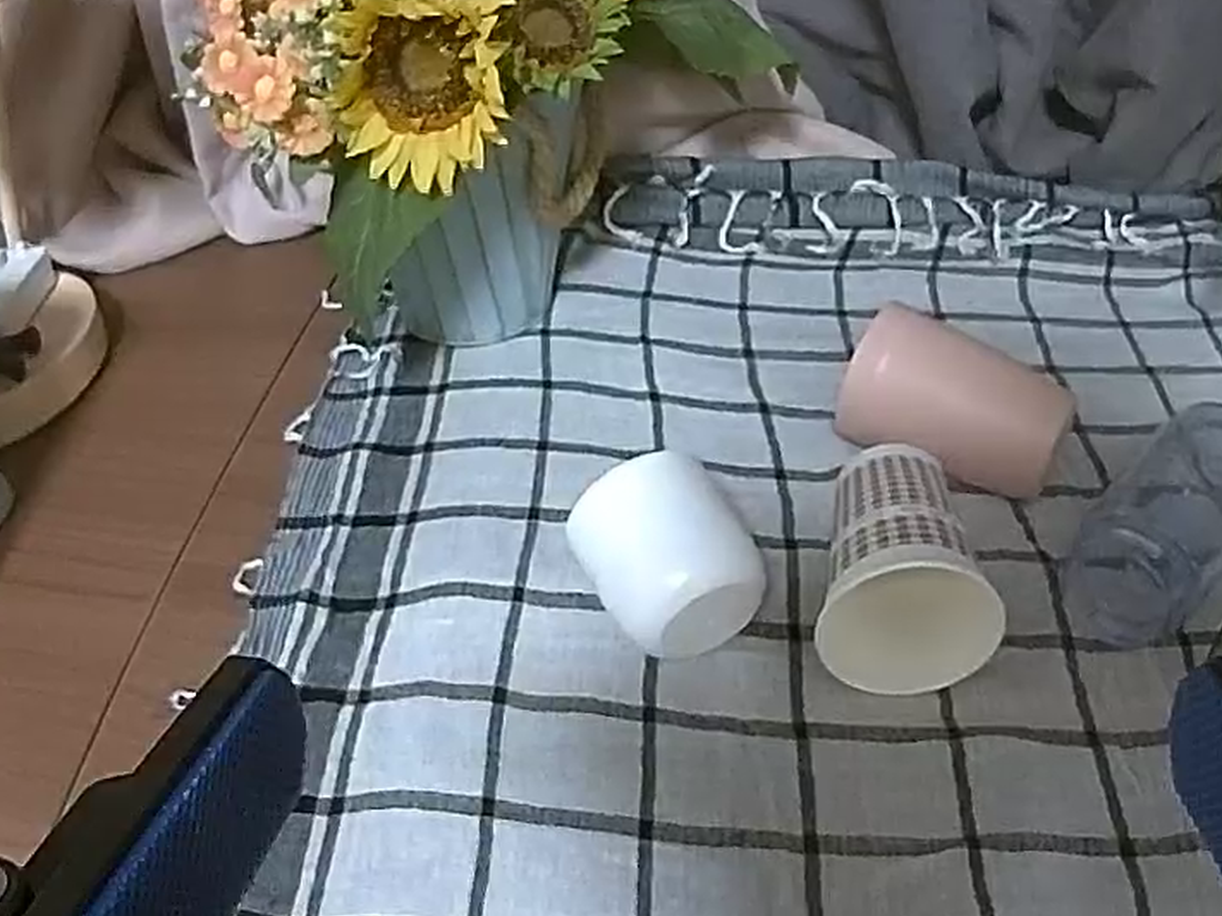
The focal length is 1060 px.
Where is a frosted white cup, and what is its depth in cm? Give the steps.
Location: (667, 559)
Endpoints: (610, 471), (723, 642)
Apparent size = sqrt((723 - 610)^2 + (642 - 471)^2) = 205 px
Real size ≈ 8.1 cm
Distance = focal length * real size / apparent size = 1060 * 8.1 / 205 = 41.9 cm
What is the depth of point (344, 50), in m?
0.416
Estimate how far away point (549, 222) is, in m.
0.565
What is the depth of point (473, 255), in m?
0.560
